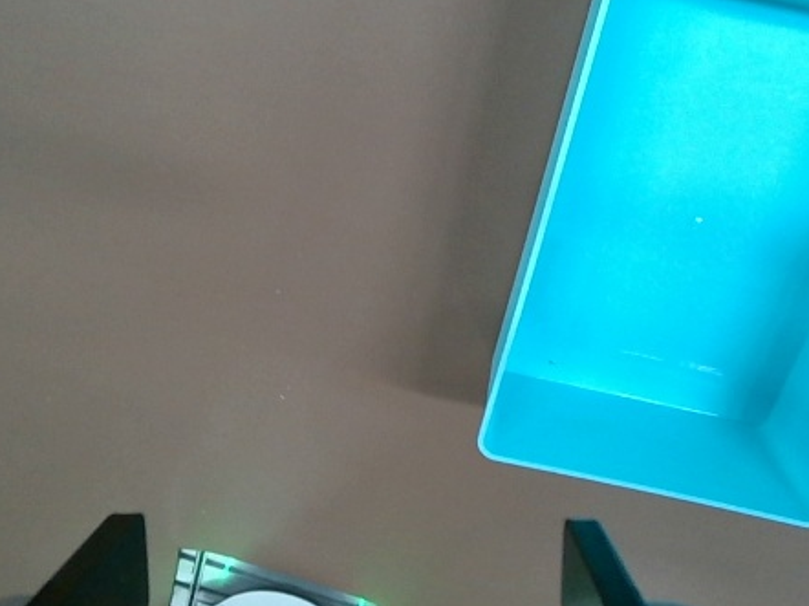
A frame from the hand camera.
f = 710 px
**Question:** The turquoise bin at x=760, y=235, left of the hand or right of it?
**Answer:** Right

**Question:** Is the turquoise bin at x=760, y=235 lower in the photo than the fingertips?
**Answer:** No

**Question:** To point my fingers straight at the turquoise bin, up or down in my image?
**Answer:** Up

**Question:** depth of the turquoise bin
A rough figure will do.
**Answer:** 0.50 m

